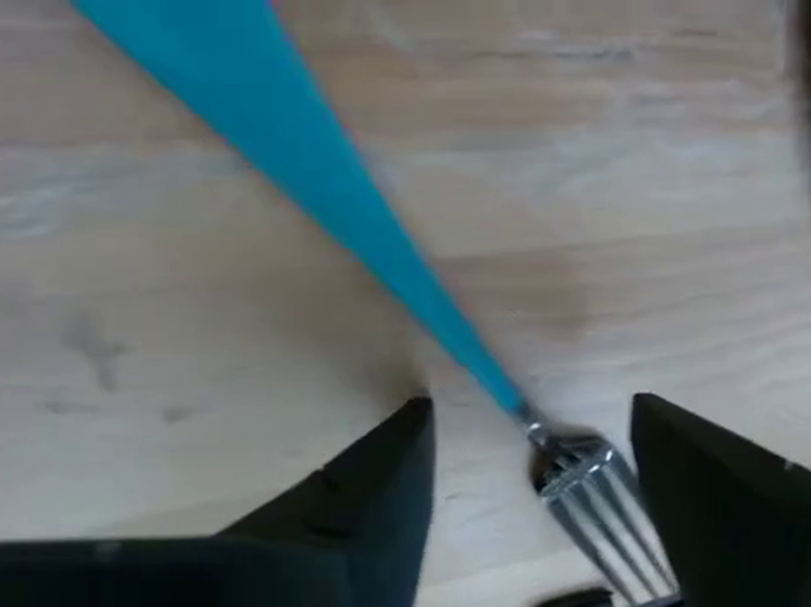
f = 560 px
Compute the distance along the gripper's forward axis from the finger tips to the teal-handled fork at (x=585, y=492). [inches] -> Projected onto the approach axis, the distance from the fingertips to the teal-handled fork at (x=585, y=492) comes to 0.4in.
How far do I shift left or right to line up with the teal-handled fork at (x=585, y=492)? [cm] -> The off-center distance of the teal-handled fork at (x=585, y=492) from the gripper centerline is 1.5cm to the right.
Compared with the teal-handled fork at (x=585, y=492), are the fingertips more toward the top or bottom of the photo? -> The fingertips are closer to the top edge than the teal-handled fork at (x=585, y=492).
